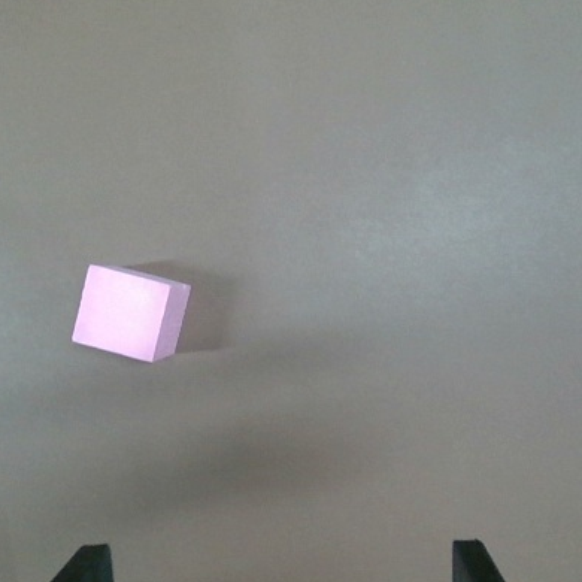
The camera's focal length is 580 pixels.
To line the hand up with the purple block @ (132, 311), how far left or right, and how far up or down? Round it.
13 cm left, 5 cm up
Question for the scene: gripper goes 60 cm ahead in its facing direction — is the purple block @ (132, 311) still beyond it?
no
